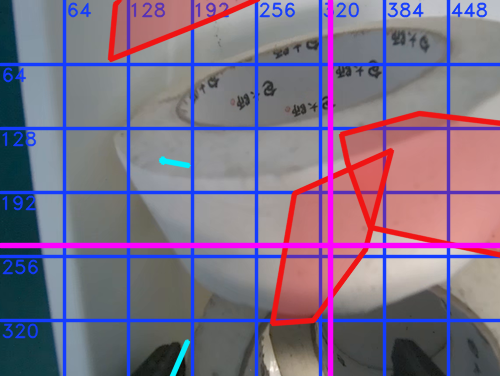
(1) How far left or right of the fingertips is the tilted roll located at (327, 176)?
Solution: right 0.6 centimetres
